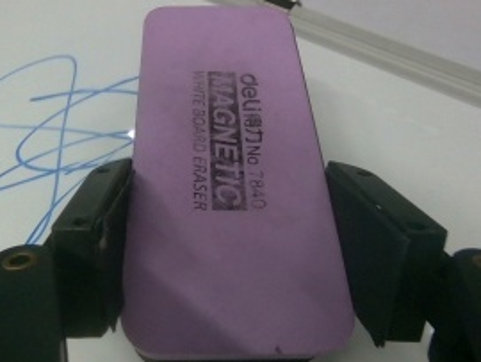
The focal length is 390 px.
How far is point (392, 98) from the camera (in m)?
0.161
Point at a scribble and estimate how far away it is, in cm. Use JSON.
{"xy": [63, 148], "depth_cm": 16.8}
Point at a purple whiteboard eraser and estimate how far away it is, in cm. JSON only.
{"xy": [236, 284], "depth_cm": 8.2}
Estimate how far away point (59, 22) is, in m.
0.211
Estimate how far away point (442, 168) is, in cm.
14.3
